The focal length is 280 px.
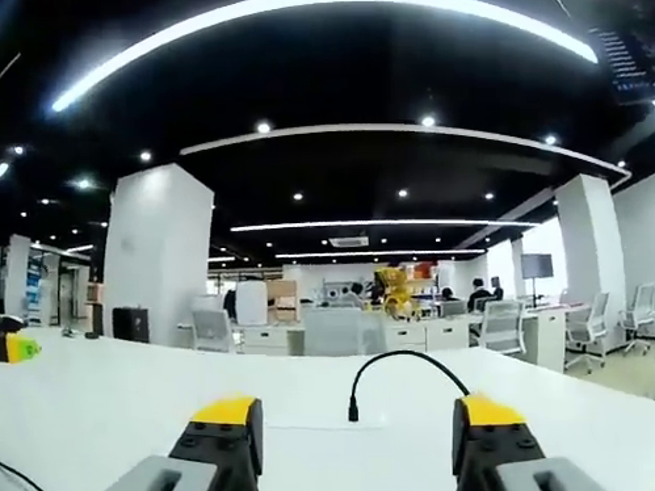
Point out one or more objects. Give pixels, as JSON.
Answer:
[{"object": "white table", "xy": [103, 419]}]

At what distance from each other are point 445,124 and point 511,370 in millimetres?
2975

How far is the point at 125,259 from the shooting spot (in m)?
2.529

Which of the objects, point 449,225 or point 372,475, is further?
point 449,225

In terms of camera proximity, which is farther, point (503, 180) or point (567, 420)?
point (503, 180)

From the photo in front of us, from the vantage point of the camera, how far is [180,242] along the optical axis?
288.7 cm

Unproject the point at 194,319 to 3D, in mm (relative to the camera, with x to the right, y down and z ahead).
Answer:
(-1261, 667, 2335)

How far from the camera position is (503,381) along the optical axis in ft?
1.534

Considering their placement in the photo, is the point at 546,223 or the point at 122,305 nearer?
the point at 122,305

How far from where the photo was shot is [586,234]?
247.4cm

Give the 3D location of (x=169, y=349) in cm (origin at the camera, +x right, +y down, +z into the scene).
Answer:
(-68.0, 42.2, 98.2)

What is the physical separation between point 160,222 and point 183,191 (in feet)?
1.694

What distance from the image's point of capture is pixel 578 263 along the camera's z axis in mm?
2633

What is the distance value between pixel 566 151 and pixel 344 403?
368.7 cm

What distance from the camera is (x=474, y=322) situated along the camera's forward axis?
7.097 feet

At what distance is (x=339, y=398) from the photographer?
49.9cm

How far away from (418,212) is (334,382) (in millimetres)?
4948

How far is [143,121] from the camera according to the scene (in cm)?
251.4
